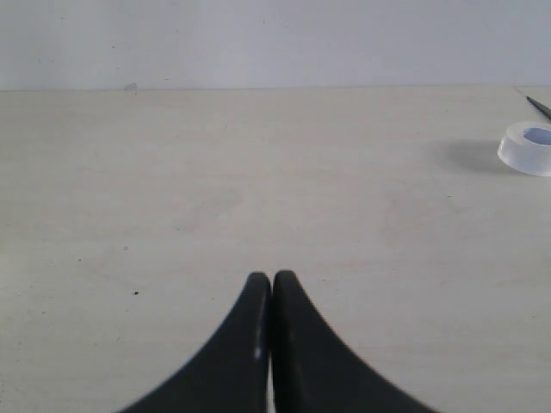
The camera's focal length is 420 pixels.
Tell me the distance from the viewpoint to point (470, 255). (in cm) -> ~36.7 cm.
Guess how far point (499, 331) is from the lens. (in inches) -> ~11.9 in.
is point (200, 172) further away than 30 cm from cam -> Yes.
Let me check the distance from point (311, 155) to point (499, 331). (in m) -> ~0.275 m.
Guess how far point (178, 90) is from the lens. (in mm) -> ~680 mm.
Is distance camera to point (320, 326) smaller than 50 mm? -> No.
